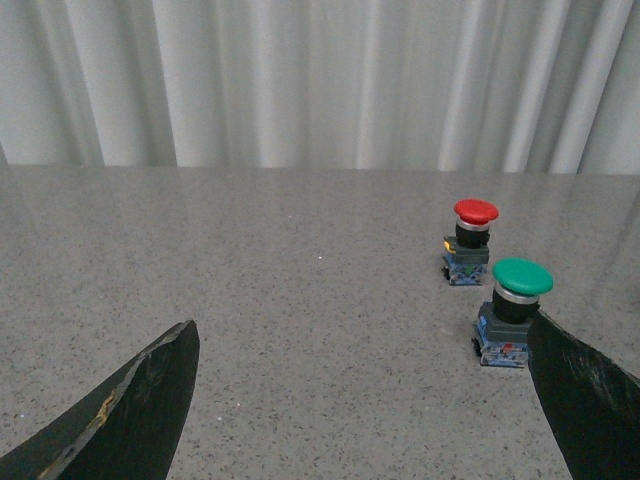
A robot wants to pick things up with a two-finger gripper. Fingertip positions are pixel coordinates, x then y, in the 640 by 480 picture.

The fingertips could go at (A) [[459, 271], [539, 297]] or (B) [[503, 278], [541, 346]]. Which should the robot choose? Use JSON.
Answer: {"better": "B", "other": "slips"}

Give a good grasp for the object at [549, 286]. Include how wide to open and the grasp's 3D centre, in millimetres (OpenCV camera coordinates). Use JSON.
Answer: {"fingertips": [[468, 294], [558, 323]], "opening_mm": 59, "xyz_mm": [134, 43, 276]}

